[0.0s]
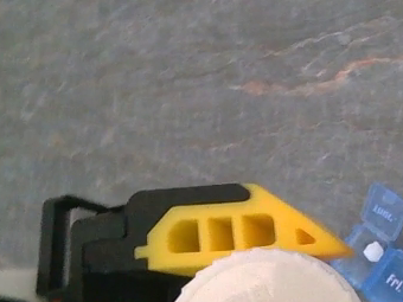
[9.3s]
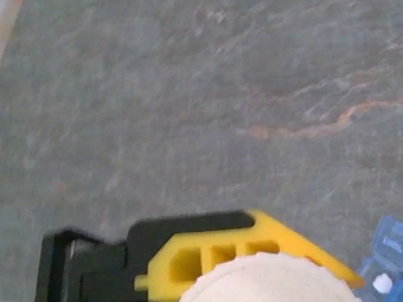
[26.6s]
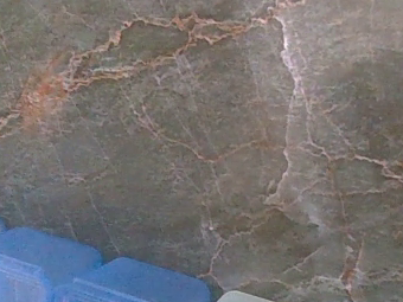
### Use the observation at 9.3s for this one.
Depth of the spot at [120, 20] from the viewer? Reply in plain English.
Depth: 523 millimetres.

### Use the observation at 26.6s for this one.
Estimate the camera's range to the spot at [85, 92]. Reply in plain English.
The camera is 116 millimetres from the spot at [85, 92].

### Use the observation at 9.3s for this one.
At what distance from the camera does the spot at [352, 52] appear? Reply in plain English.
That's 370 millimetres.

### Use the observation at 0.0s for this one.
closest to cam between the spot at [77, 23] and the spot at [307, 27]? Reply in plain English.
The spot at [307, 27] is closer.

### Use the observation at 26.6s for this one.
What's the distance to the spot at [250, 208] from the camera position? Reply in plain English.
Maybe 103 millimetres.

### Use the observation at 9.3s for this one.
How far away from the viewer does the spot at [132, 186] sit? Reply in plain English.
465 millimetres from the camera.

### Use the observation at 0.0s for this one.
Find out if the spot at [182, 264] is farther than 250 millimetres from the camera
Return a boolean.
False

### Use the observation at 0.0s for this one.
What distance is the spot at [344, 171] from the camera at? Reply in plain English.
That's 329 millimetres.

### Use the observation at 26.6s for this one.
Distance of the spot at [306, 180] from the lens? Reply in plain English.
Around 98 millimetres.

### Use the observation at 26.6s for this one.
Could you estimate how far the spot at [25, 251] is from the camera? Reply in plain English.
112 millimetres, roughly.

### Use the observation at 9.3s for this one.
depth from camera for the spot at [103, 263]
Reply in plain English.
Approximately 145 millimetres.

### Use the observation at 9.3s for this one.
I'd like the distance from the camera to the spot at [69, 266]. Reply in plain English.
Approximately 150 millimetres.

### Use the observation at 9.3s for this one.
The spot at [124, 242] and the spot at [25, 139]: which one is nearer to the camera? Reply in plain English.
The spot at [124, 242] is closest.

